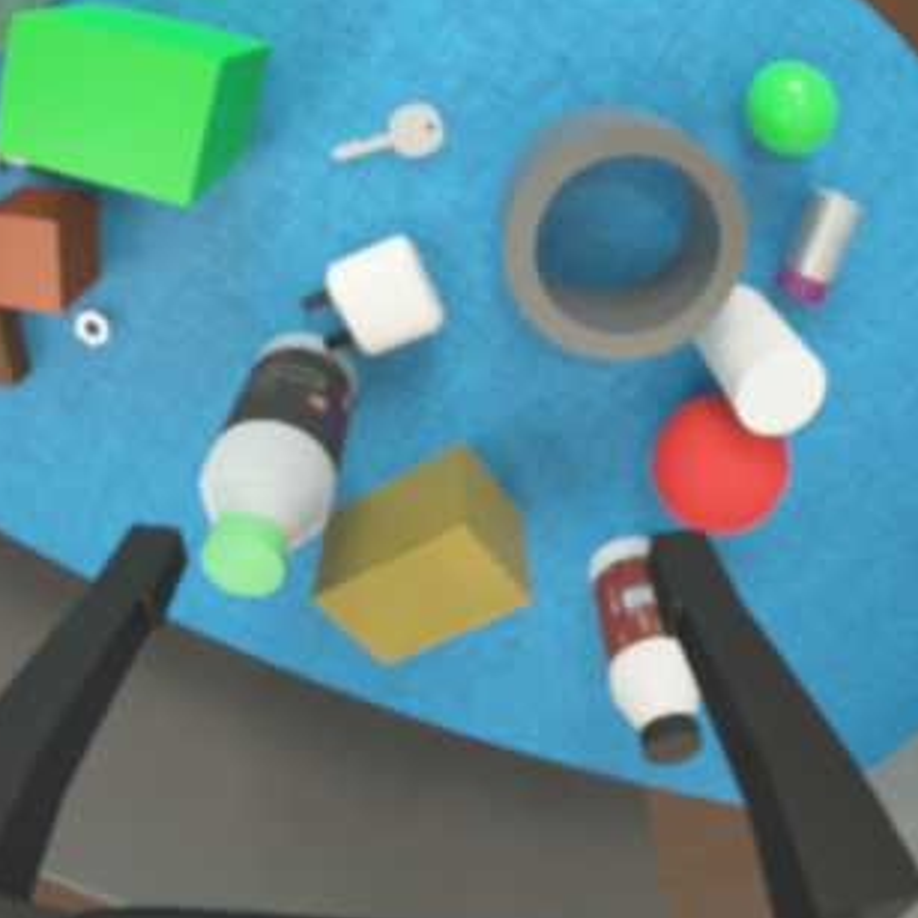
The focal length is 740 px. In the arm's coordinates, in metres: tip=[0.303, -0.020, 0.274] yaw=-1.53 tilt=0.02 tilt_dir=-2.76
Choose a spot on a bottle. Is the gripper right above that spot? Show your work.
Bottle: pixel (276, 461)
Where the gripper would land: (436, 224)
Gap right in the picture ≈ -0.058 m
Gap up in the picture ≈ -0.059 m
Picture right, in the arm's axes = (cos(yaw), sin(yaw)) = (cos(-1.53), sin(-1.53)) = (0.041, -0.999)
Picture up, in the arm's axes = (-sin(yaw), cos(yaw)) = (0.999, 0.041)
Move = gap right × picture right + gap up × picture up = -0.058 × (0.041, -0.999) + (-0.059) × (0.999, 0.041) = (-0.061, 0.056) m
Target = tip + move = (0.303, -0.020) + (-0.061, 0.056) = (0.242, 0.036) m
Length of the move = √((-0.061)² + 0.056²) = 0.083 m
Lined up (within 0.02 m)? 0.083 ≥ 0.02, so no
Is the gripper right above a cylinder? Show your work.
Cylinder: pixel (761, 363)
Where the gripper would land: (436, 224)
Gap right in the picture ≈ 0.132 m
Gap up in the picture ≈ -0.034 m
Picture right, in the arm's axes = (cos(yaw), sin(yaw)) = (cos(-1.53), sin(-1.53)) = (0.041, -0.999)
Picture up, in the arm's axes = (-sin(yaw), cos(yaw)) = (0.999, 0.041)
Move = gap right × picture right + gap up × picture up = 0.132 × (0.041, -0.999) + (-0.034) × (0.999, 0.041) = (-0.029, -0.133) m
Target = tip + move = (0.303, -0.020) + (-0.029, -0.133) = (0.274, -0.153) m
Length of the move = √((-0.029)² + (-0.133)²) = 0.136 m
Lined up (within 0.02 m)? 0.136 ≥ 0.02, so no
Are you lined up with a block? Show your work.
Block: pixel (130, 100)
Where the gripper would land: (436, 224)
Gap right in the picture ≈ -0.104 m
Gap up in the picture ≈ 0.073 m
Picture right, in the arm's axes = (cos(yaw), sin(yaw)) = (cos(-1.53), sin(-1.53)) = (0.041, -0.999)
Picture up, in the arm's axes = (-sin(yaw), cos(yaw)) = (0.999, 0.041)
Move = gap right × picture right + gap up × picture up = -0.104 × (0.041, -0.999) + 0.073 × (0.999, 0.041) = (0.069, 0.107) m
Target = tip + move = (0.303, -0.020) + (0.069, 0.107) = (0.372, 0.087) m
Length of the move = √(0.069² + 0.107²) = 0.127 m
Lined up (within 0.02 m)? 0.127 ≥ 0.02, so no
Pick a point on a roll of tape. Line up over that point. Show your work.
Roll of tape: pixel (659, 294)
Where the gripper would land: (436, 224)
Gap right in the picture ≈ 0.099 m
Gap up in the picture ≈ -0.025 m
Picture right, in the arm's axes = (cos(yaw), sin(yaw)) = (cos(-1.53), sin(-1.53)) = (0.041, -0.999)
Picture up, in the arm's axes = (-sin(yaw), cos(yaw)) = (0.999, 0.041)
Move = gap right × picture right + gap up × picture up = 0.099 × (0.041, -0.999) + (-0.025) × (0.999, 0.041) = (-0.021, -0.100) m
Target = tip + move = (0.303, -0.020) + (-0.021, -0.100) = (0.282, -0.120) m
Length of the move = √((-0.021)² + (-0.100)²) = 0.102 m
Lined up before moving (within 0.02 m)? 0.102 ≥ 0.02, so no
